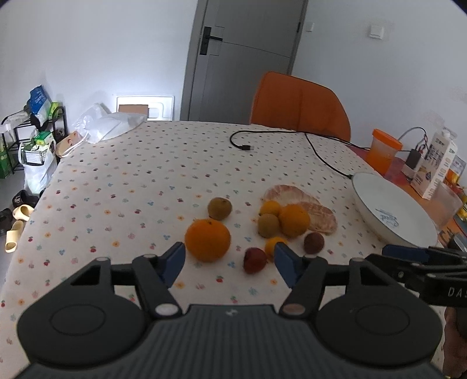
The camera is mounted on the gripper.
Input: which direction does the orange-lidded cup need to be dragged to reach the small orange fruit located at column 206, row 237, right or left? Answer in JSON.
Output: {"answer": "left"}
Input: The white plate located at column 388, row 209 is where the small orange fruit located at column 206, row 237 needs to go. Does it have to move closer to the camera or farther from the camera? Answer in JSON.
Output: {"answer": "farther"}
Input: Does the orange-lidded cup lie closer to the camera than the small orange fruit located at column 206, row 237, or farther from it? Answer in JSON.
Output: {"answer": "farther"}
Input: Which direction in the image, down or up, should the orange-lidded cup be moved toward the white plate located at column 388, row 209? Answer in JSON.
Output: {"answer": "down"}
